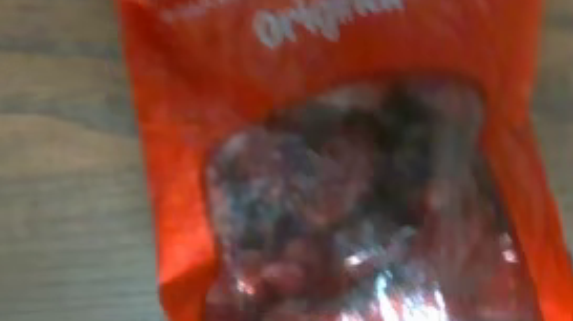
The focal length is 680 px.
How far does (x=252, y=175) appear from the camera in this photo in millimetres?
147

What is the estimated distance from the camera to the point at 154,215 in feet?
0.522

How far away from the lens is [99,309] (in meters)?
0.172

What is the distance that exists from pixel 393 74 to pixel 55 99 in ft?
0.277

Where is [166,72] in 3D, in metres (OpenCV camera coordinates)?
(-0.026, -0.019, 0.151)

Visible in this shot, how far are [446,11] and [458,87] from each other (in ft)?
0.048

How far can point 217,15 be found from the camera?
0.139 m

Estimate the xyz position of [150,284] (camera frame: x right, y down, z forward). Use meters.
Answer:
(-0.034, 0.031, 0.172)

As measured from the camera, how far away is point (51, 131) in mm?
170

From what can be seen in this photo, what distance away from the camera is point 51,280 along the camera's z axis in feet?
0.565

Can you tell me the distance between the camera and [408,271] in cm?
13.8

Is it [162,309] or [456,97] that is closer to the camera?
[456,97]

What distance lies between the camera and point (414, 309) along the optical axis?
13.8cm

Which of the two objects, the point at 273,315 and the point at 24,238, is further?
the point at 24,238

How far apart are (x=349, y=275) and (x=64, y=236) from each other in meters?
0.075

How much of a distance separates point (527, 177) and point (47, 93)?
0.374ft

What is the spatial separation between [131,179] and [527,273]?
0.315ft

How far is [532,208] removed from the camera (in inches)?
5.55

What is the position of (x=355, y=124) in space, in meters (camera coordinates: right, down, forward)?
(0.014, -0.007, 0.138)

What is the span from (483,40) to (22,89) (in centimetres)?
10.9

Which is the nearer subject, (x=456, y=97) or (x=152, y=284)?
(x=456, y=97)
